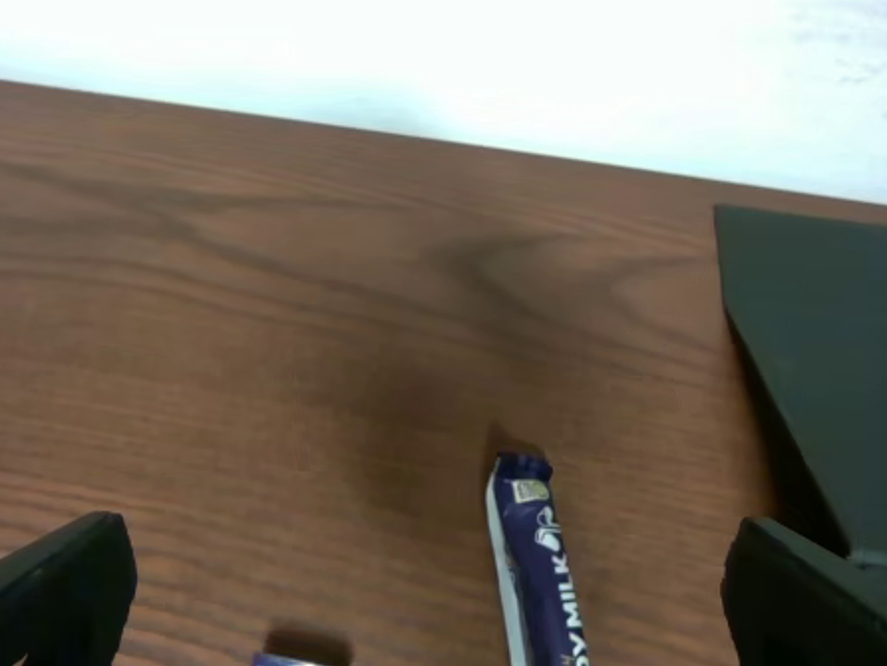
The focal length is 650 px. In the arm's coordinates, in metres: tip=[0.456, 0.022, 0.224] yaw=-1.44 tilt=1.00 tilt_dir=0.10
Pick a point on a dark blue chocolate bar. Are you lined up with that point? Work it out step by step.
Dark blue chocolate bar: at (532, 561)
Going straight down, the gripper lands at: (399, 657)
Error right in the picture ≈ 0.058 m
Error up in the picture ≈ 0.038 m
Picture right, in the arm's axes = (cos(yaw), sin(yaw)) = (cos(-1.44), sin(-1.44)) = (0.130, -0.991)
Picture up, in the arm's axes = (-sin(yaw), cos(yaw)) = (0.991, 0.130)
Move = error right × picture right + error up × picture up = 0.058 × (0.130, -0.991) + 0.038 × (0.991, 0.130) = (0.045, -0.053) m
New position = tip + move = (0.456, 0.022) + (0.045, -0.053) = (0.501, -0.031) m
Length of the move = √(0.045² + (-0.053)²) = 0.070 m
Lined up (within 0.02 m)? 0.070 ≥ 0.02, so no
